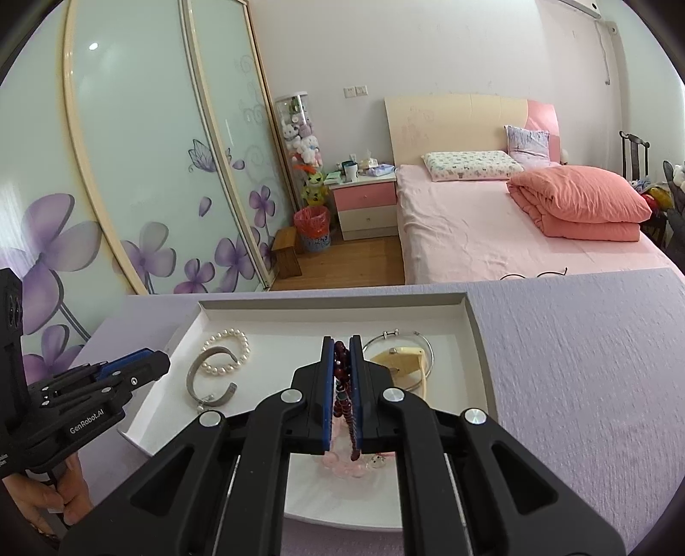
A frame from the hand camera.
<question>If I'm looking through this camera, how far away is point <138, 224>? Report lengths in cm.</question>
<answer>about 76.0 cm</answer>
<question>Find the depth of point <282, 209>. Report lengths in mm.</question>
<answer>about 1995 mm</answer>
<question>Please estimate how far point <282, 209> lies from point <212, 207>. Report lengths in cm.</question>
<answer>about 82.7 cm</answer>
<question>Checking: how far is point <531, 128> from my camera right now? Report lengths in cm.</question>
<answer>about 145.4 cm</answer>
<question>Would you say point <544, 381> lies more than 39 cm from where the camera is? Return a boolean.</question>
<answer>false</answer>
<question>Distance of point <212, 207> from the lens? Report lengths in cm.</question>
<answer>about 121.2 cm</answer>
